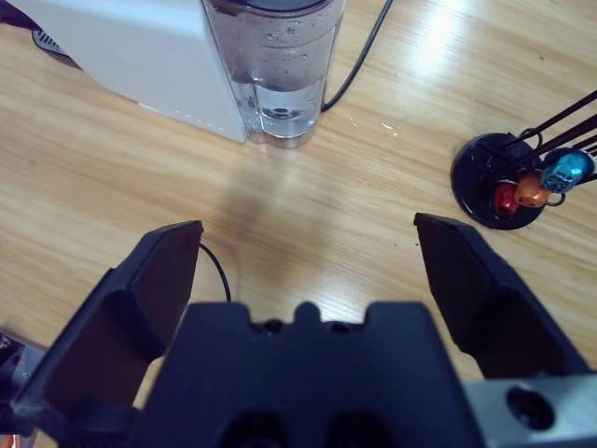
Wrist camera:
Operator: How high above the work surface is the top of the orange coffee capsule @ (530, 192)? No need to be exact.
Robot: Approx. 3 in
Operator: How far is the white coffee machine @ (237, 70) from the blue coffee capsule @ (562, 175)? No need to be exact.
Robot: Approx. 10 in
